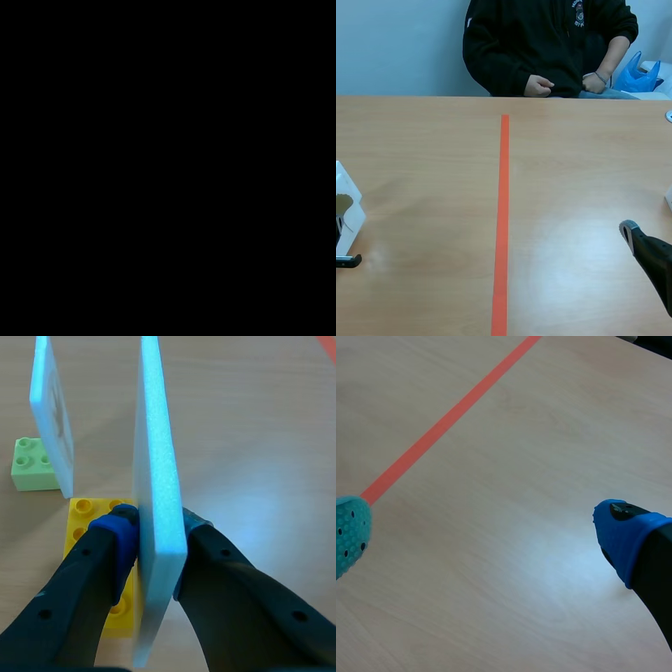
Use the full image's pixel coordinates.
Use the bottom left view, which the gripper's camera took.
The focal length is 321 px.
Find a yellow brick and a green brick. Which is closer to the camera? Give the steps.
Yellow brick: at (76, 521), depth: about 17.6 cm
Green brick: at (34, 462), depth: about 19.7 cm
Compare the depths: 17.6 < 19.7
Answer: yellow brick
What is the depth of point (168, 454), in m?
0.089
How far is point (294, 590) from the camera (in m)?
0.188
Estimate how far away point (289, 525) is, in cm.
21.1
